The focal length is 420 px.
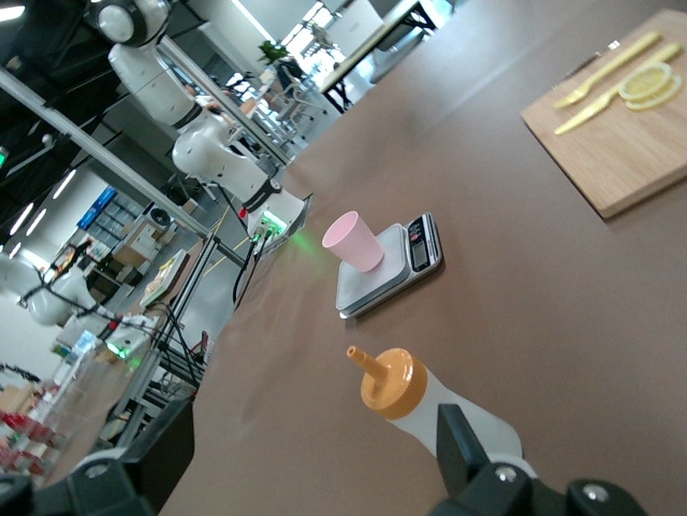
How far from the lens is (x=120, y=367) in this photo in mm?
1729

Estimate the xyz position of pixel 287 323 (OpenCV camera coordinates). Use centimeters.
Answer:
(-12.5, 13.4, 88.1)

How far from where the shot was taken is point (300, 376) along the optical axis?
71.6 cm

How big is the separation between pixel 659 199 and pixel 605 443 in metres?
0.273

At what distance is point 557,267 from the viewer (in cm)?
48.3

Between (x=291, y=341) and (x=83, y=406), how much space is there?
1.456m

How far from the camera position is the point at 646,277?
1.311 feet

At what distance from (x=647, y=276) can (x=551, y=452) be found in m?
0.194

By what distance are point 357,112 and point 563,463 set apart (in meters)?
1.483

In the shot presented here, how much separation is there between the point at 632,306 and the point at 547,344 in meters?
0.085

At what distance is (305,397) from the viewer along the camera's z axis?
0.665 metres

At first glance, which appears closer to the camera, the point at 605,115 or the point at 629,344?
the point at 629,344

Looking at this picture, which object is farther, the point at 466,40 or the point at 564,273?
the point at 466,40

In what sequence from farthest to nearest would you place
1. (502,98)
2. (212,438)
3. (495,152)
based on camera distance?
(502,98) > (212,438) > (495,152)

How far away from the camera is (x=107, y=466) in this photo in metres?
0.114

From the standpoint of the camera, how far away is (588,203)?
1.675 feet

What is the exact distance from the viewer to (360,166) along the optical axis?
119.7cm

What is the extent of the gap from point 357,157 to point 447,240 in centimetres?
66.1

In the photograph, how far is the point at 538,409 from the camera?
0.392 meters

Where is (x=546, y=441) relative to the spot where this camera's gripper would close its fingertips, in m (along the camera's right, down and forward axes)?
(0.190, 0.102, 0.204)

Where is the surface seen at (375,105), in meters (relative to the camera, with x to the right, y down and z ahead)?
(0.105, -0.557, 1.501)

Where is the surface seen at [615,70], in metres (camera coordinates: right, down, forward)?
(0.398, -0.280, 0.608)

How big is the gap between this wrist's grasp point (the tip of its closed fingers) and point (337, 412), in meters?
0.453

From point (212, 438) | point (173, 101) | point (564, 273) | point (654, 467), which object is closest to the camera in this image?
point (654, 467)

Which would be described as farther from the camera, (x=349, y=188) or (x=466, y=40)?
(x=466, y=40)

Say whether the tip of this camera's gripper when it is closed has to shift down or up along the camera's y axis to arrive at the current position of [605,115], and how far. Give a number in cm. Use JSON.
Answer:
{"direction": "up", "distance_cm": 25.7}

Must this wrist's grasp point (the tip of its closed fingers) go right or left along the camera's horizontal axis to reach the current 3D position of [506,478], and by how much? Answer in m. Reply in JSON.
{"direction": "right", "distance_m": 0.050}
